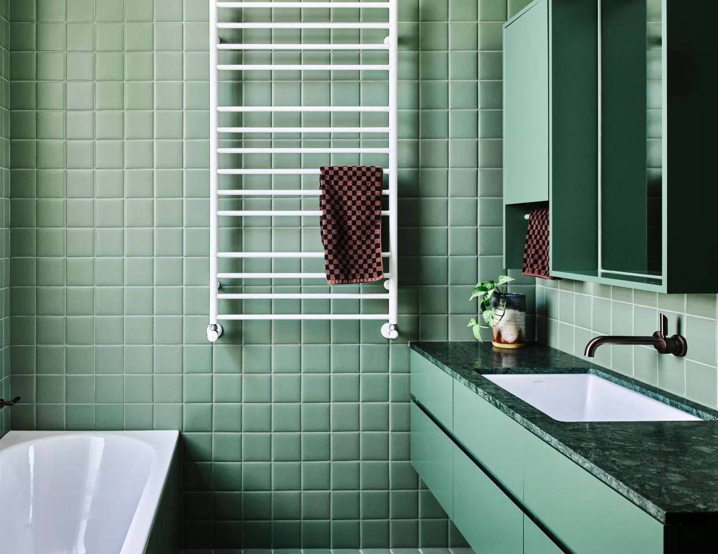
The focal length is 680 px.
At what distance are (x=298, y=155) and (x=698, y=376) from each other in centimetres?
145

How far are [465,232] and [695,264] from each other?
1.09 meters

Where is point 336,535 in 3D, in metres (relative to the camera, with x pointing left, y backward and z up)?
(0.09, -2.62, -0.95)

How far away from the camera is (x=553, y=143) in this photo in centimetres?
209

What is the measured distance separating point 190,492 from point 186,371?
45 centimetres

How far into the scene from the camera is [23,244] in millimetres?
2427

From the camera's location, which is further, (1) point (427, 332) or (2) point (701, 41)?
(1) point (427, 332)

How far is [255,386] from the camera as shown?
100 inches

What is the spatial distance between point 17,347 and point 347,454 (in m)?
1.28

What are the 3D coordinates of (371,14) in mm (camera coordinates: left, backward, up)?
(-47, -2485, 980)

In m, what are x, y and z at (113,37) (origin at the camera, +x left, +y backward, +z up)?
(0.91, -2.40, 0.88)

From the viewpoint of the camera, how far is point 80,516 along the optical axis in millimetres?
2292

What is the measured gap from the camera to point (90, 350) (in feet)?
8.14

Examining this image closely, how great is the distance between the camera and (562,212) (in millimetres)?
2091

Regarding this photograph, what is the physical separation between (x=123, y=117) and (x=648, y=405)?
193cm

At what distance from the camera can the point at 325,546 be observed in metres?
2.62

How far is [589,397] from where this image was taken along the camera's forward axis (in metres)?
2.10

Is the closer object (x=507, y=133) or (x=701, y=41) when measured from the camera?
(x=701, y=41)

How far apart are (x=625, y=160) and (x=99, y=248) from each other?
5.84 ft

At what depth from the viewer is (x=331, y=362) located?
2.57 meters

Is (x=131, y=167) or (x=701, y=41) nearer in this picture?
(x=701, y=41)
